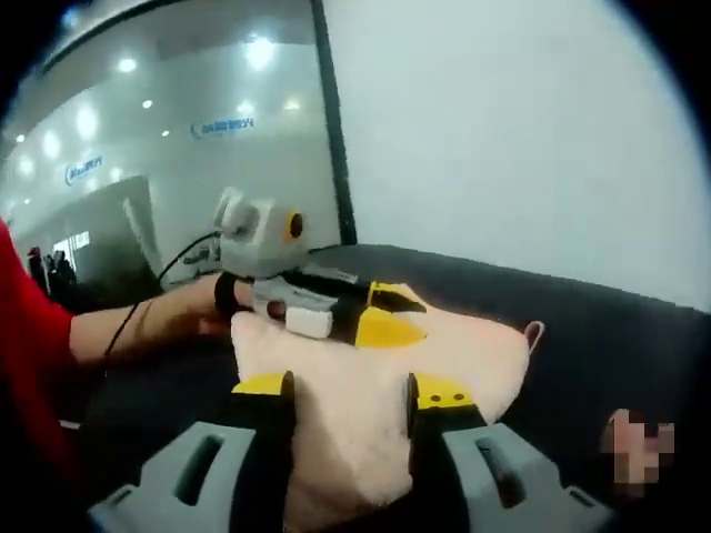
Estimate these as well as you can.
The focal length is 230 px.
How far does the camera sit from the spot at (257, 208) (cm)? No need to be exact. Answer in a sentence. Judging by eye, the spot at (257, 208) is 18 cm from the camera.
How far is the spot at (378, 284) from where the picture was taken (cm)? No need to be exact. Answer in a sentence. From where the picture was taken, the spot at (378, 284) is about 22 cm away.
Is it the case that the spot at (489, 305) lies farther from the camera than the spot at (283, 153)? No
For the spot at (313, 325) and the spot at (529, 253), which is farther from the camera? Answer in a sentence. As for the spot at (313, 325) and the spot at (529, 253), the farther away is the spot at (529, 253).
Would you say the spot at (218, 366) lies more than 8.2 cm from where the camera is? Yes
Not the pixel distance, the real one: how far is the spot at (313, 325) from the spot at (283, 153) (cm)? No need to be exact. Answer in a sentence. The 3D distance between the spot at (313, 325) and the spot at (283, 153) comes to 82 cm.
